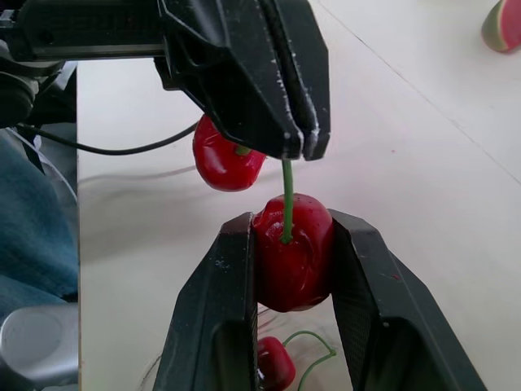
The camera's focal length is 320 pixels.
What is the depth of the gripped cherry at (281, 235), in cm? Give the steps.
True size: about 1.9 cm
Edge pixels: (254, 237), (332, 233)
Size in the image = sqrt((332 - 254)^2 + (237 - 233)^2) = 78 px
Depth = focal length * true size / size in the image = 320 * 1.9 / 78 = 7.8 cm
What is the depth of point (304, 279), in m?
0.075
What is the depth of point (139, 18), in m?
0.099
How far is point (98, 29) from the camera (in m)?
0.099
